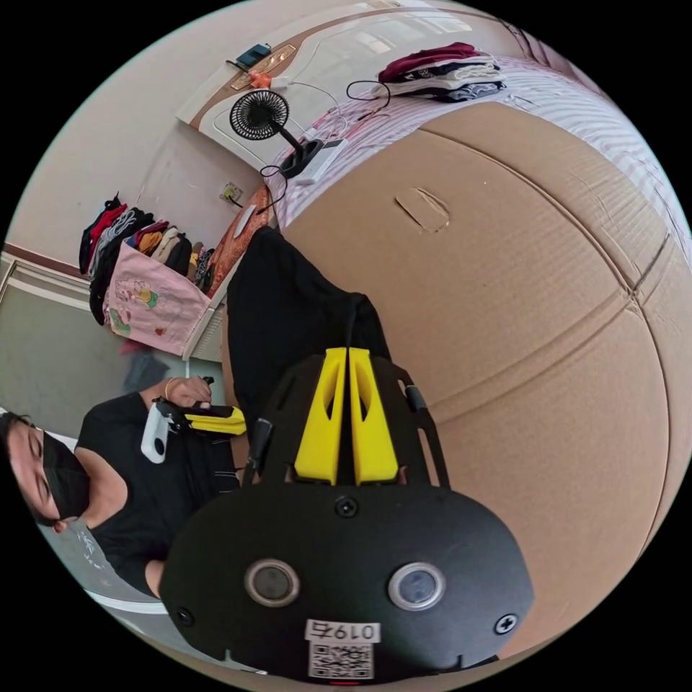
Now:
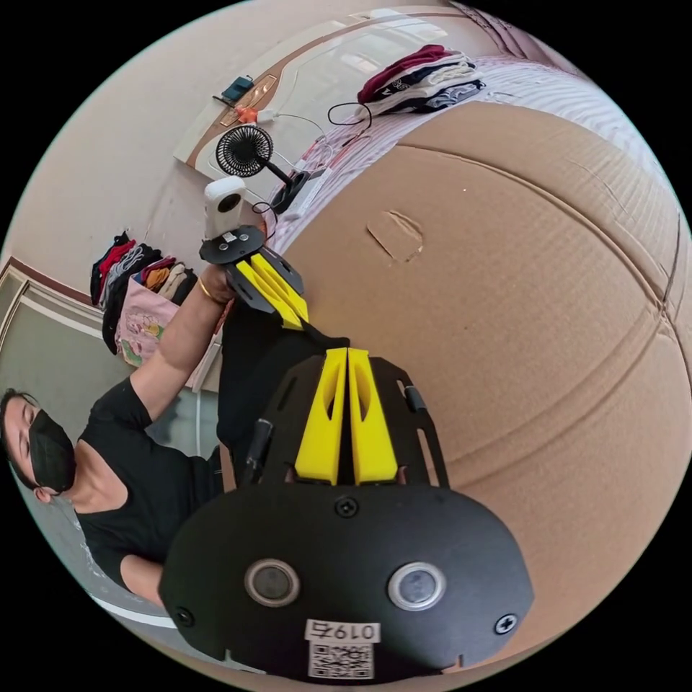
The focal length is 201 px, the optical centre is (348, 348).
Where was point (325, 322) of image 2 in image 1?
[357, 276]
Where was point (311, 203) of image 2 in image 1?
[327, 171]
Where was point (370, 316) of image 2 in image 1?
[403, 272]
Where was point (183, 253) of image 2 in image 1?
[176, 216]
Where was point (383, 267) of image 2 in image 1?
[414, 233]
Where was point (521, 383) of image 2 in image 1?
[525, 326]
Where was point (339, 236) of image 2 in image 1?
[365, 203]
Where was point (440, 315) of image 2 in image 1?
[464, 275]
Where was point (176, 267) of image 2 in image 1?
[169, 230]
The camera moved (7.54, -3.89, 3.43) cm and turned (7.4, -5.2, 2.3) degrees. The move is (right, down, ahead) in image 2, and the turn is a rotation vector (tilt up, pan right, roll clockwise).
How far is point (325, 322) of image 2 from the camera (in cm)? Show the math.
Match in image 1: (357, 276)
Lens distortion: small
With the camera's turn undone = (357, 276) rotated by (-7.4, 5.2, -2.3) degrees = (372, 303)
Disparity in x = 372 - 325 = 47 px
Pixels from centre = 372 - 348 = 24 px
Depth = (focal length · move right - pixels from centre · move ahead) / disparity = (201 · 7.54 - 24 · 3.43) / 47 = (1515.54 - 82.32) / 47 = 1433.22 / 47 = 30.5 cm
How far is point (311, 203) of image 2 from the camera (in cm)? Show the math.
Match in image 1: (327, 171)
Lens distortion: too large to triangulate
Estimated depth ≈ 52.7 cm
